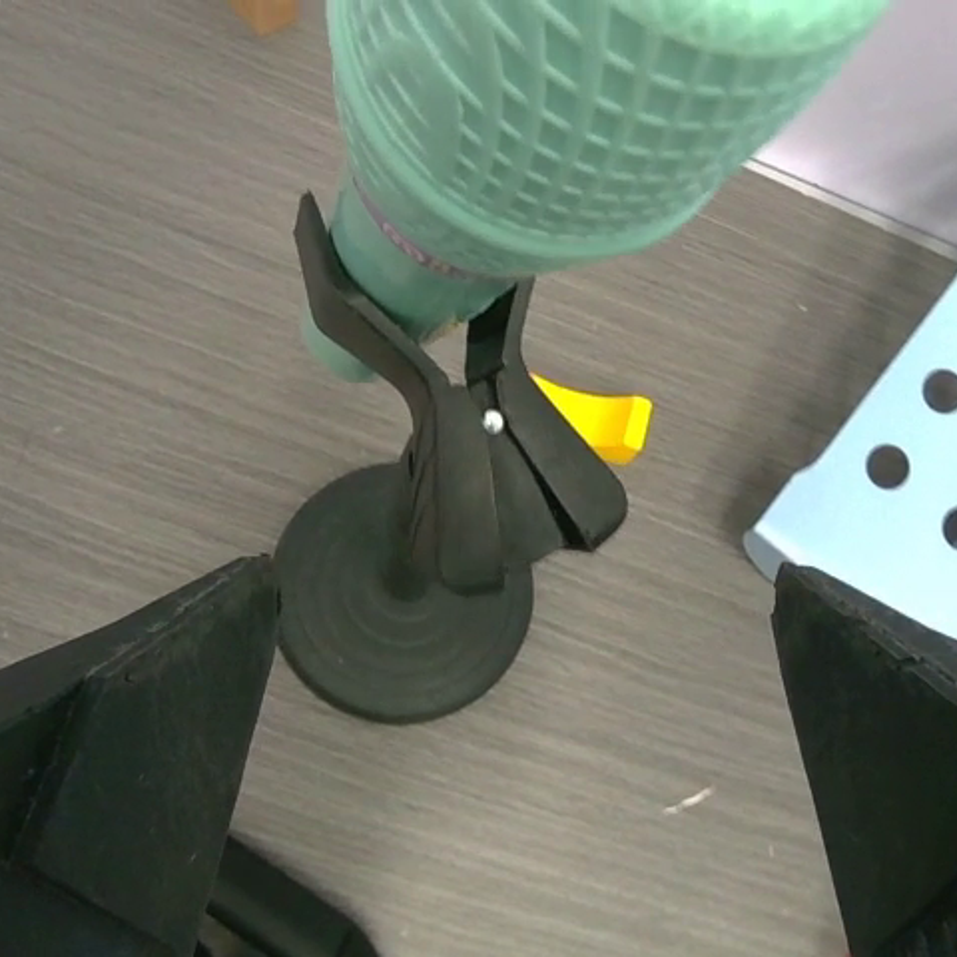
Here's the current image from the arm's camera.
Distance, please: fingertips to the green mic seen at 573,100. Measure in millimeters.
About 87 millimeters
